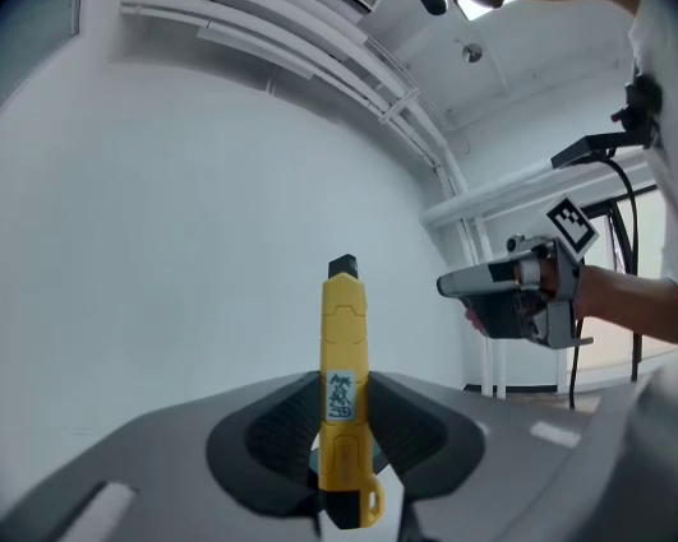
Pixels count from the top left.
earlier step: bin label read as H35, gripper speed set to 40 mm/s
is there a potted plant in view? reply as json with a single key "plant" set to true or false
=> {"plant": false}
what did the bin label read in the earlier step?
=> H35
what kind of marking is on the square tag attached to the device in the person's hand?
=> a black and white checkered marker
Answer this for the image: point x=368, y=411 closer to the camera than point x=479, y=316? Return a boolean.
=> true
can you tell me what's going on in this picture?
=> a gripper with dark fingers is holding up a yellow utility knife in a white room with pipes along the ceiling, while someone on the right holds another gripper-like device.
